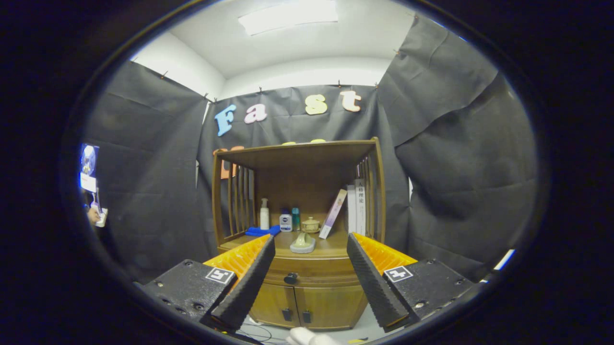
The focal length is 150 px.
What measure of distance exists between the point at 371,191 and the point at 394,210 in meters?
0.681

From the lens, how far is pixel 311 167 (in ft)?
2.564

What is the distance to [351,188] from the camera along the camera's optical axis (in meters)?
0.599

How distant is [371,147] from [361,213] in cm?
29.2

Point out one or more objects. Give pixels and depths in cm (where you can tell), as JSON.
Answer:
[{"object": "white pump bottle", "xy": [264, 214], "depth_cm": 72.7}, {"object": "tabletop", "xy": [331, 248], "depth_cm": 46.4}, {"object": "wooden cabinet", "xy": [307, 297]}, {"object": "dark knob", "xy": [290, 278], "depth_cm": 34.3}, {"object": "pale green dish", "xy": [303, 243], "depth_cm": 43.7}, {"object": "small lidded pot", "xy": [310, 224], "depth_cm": 67.0}]

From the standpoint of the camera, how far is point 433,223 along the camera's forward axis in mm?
666

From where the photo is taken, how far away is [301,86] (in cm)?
132.7

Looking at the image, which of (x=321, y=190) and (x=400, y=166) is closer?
(x=321, y=190)

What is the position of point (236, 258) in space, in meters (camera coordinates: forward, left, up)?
(0.091, 0.058, -0.074)

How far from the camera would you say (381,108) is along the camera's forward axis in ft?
3.839

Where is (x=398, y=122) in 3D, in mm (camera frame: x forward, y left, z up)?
(984, -668, 458)

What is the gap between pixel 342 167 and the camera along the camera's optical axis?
30.66 inches

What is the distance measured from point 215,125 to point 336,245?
1575 millimetres

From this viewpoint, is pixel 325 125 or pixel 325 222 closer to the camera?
pixel 325 222

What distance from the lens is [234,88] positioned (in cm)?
181.1

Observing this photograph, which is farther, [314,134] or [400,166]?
[314,134]

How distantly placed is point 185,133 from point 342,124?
1433mm

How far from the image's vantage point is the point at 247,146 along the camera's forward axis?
1223mm
